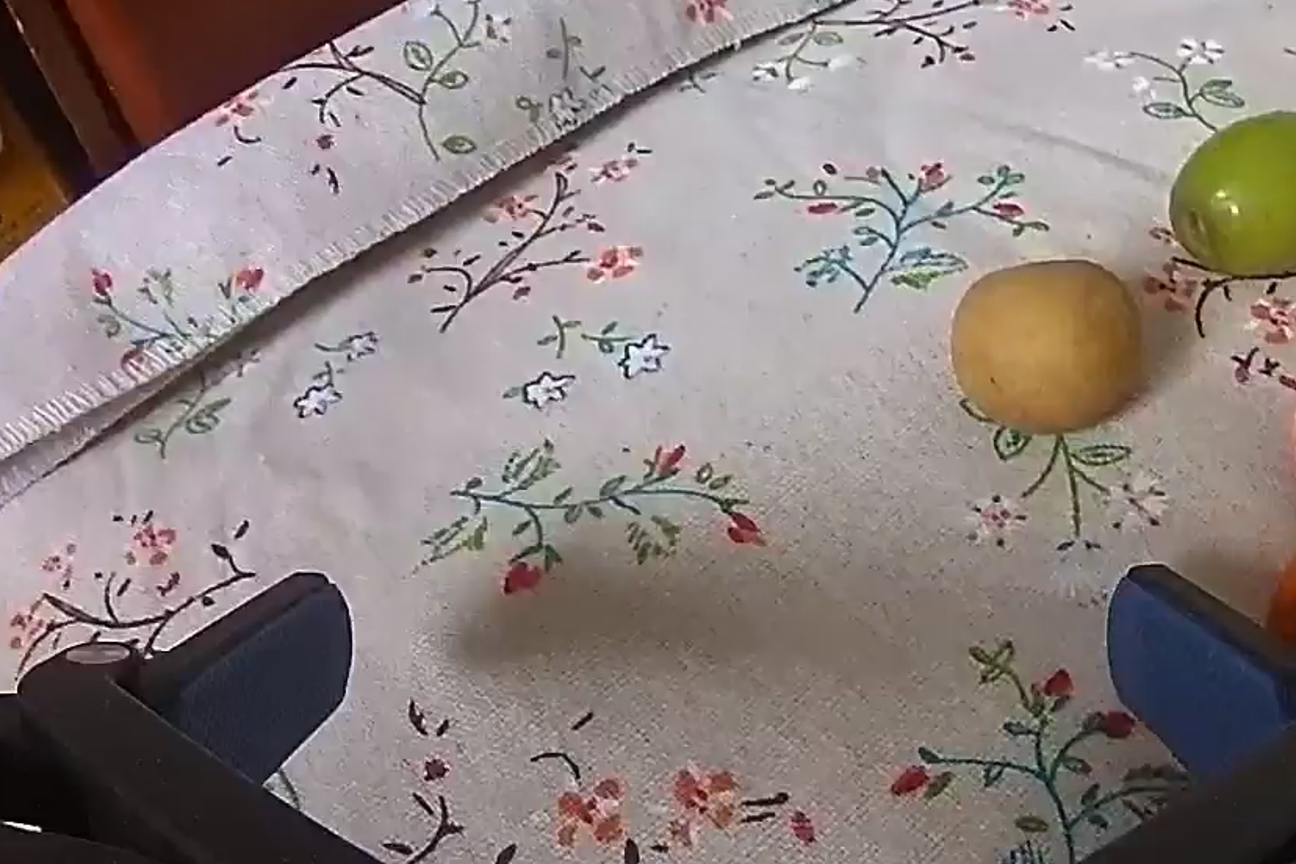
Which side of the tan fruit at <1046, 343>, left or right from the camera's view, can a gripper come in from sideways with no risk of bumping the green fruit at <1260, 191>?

Left

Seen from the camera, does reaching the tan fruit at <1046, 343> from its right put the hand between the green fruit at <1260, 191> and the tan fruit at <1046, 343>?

Yes

